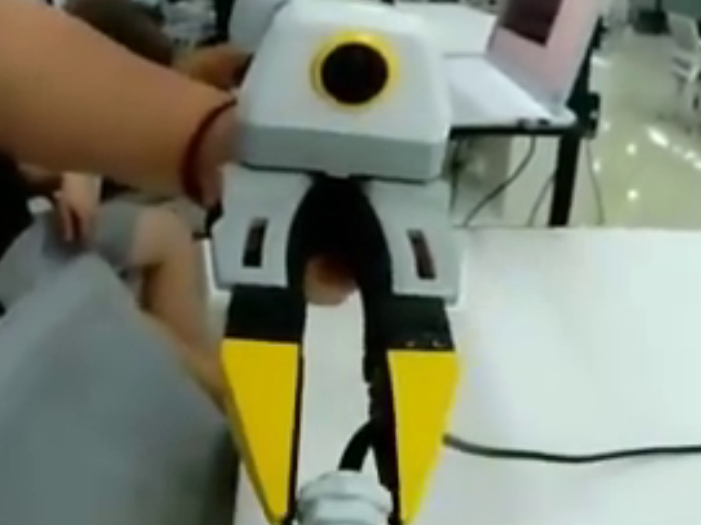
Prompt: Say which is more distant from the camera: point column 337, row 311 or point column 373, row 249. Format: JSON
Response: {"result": "point column 337, row 311"}

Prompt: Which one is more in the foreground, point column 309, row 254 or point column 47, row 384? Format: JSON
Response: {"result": "point column 309, row 254"}

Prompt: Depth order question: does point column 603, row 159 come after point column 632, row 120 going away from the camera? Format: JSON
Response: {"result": false}

